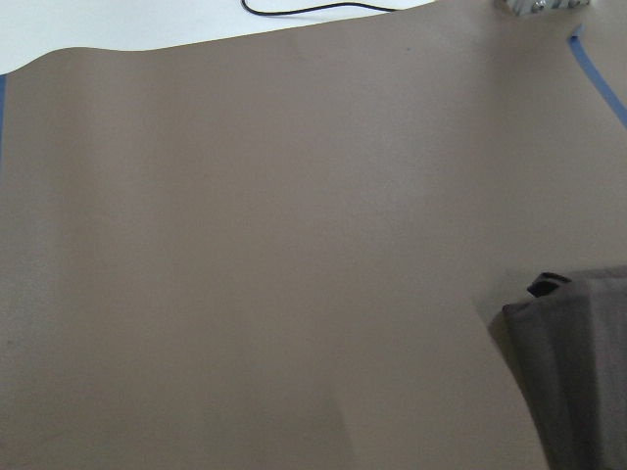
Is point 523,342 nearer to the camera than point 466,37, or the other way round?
Point 523,342.

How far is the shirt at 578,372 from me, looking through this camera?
Roughly 23.8 cm.

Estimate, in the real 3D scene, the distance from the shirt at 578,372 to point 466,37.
Roughly 25.9 cm.

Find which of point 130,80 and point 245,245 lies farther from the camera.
Point 130,80.

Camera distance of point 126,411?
Roughly 21.7 cm.

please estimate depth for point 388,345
Roughly 24.0 cm.

